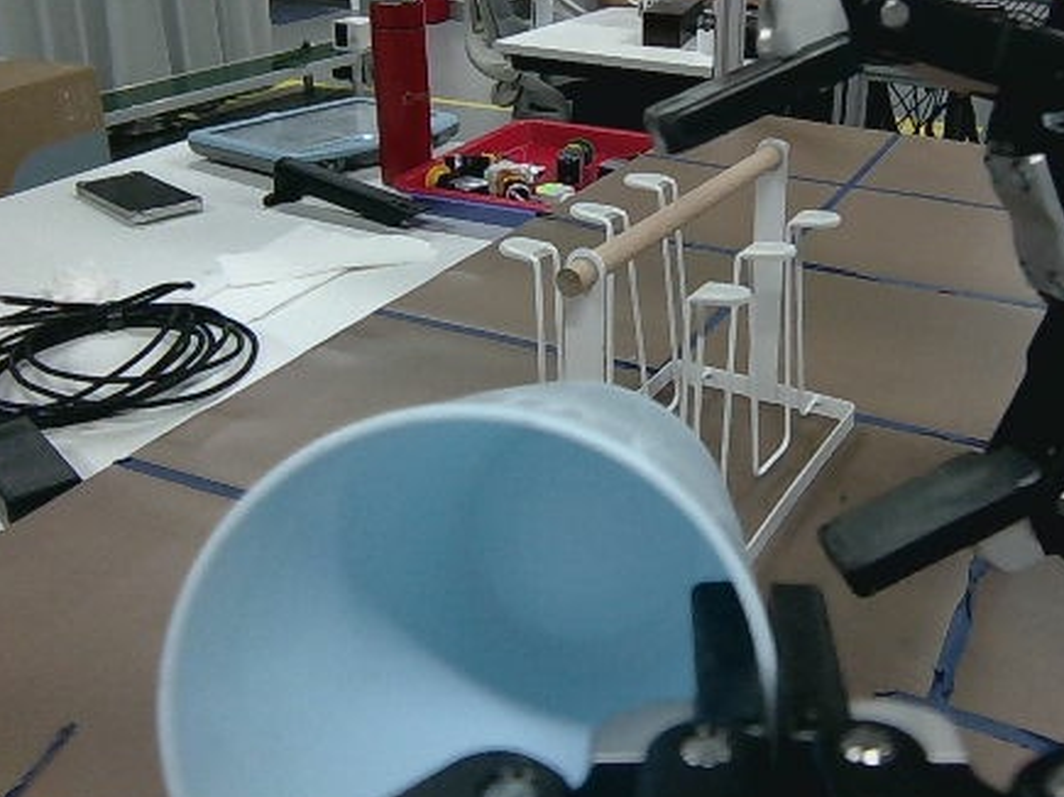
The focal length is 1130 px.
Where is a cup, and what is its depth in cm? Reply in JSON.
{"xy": [461, 578], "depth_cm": 20.8}
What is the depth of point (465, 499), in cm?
20.7
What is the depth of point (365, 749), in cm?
18.4
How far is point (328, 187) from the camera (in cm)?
128.9
